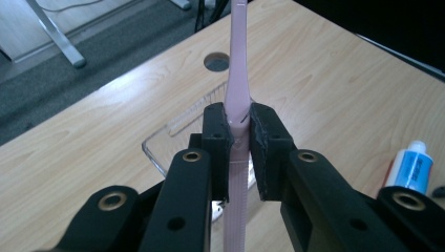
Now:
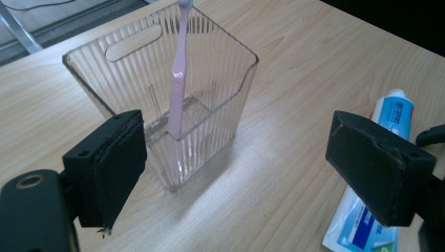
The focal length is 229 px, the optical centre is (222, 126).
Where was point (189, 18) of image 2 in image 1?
hidden
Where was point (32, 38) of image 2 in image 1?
[66, 40]
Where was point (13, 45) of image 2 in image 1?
[50, 47]
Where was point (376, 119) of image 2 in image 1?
[395, 172]
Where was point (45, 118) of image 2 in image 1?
[107, 158]
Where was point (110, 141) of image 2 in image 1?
on the gripper
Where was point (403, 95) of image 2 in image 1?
[424, 148]
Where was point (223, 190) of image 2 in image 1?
[256, 232]
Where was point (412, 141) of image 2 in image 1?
[430, 190]
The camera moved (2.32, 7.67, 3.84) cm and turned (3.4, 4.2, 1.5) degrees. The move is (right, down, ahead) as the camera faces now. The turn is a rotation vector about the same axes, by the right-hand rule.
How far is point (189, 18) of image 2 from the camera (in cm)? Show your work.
Same point in image 1: hidden, so can't triangulate
Estimated depth: about 19.9 cm
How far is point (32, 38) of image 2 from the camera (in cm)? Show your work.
Same point in image 1: (66, 40)
Lens distortion: small
With the camera's turn undone = (66, 40) rotated by (-3.4, -4.2, -1.5) degrees = (42, 55)
Shift in y = 55 - 38 = 17 px
Pixels from centre = 55 - 126 = -71 px
Depth = (focal length * move down - pixels from centre * move ahead) / shift = (229 * 7.67 - (-71) * 3.84) / 17 = (1756.43 - (-272.64)) / 17 = 2029.07 / 17 = 119.4 cm
